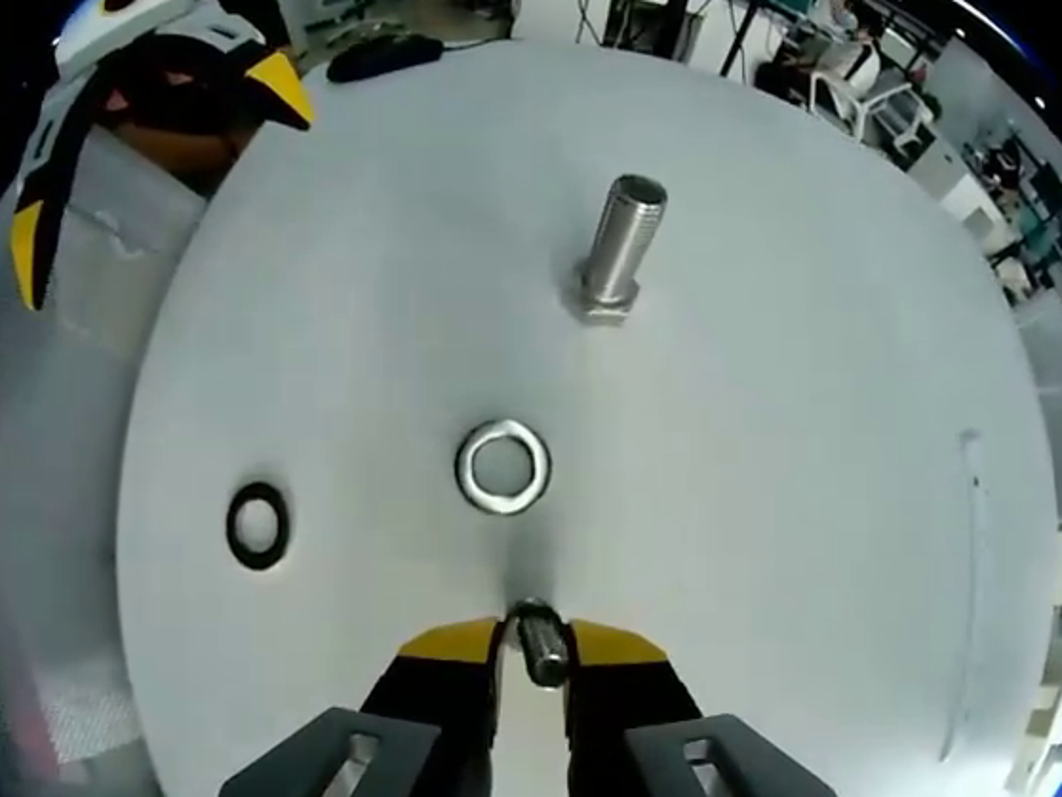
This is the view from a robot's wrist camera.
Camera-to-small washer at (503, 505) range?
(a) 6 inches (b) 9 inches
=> a
